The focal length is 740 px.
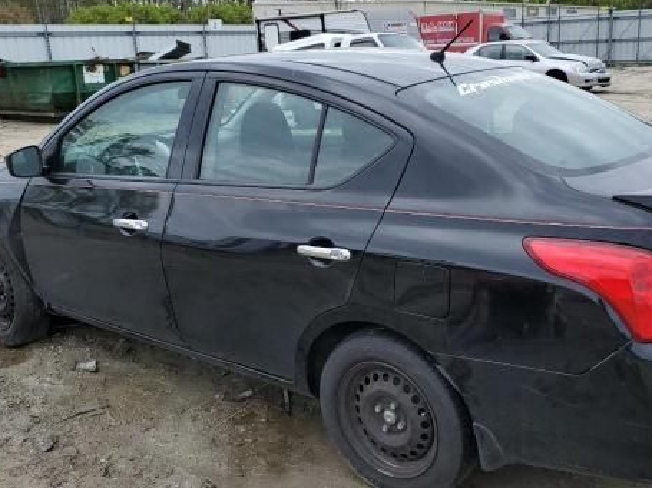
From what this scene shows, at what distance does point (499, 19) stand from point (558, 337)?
30.5 metres

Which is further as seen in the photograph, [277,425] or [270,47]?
[270,47]

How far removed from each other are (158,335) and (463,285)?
5.61 ft

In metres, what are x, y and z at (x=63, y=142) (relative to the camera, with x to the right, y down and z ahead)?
(-1.33, -0.52, 3.89)

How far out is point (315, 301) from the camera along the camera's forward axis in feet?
9.01

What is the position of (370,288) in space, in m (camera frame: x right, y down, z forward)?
(0.15, 0.15, 2.55)

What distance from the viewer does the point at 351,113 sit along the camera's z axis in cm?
276

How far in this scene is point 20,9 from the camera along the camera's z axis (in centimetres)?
5582

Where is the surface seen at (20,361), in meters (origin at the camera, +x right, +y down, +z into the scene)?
(-1.71, 0.66, 4.28)

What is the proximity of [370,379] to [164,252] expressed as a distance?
110 cm

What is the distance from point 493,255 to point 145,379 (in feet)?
7.64

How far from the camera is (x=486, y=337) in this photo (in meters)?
2.32

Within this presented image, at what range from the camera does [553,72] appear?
19829mm

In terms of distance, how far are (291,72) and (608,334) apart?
1.62 metres

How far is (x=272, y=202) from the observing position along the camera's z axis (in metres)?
2.89

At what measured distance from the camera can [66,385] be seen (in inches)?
155

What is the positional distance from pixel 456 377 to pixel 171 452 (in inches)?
57.4

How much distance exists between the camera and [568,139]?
8.98 ft

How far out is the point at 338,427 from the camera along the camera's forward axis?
289 cm

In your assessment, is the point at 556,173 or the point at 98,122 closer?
the point at 556,173

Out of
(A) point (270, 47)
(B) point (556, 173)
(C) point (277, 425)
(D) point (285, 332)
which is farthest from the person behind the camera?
(A) point (270, 47)

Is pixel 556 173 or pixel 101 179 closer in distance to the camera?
pixel 556 173

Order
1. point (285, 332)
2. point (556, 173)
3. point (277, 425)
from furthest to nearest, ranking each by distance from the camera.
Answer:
point (277, 425)
point (285, 332)
point (556, 173)
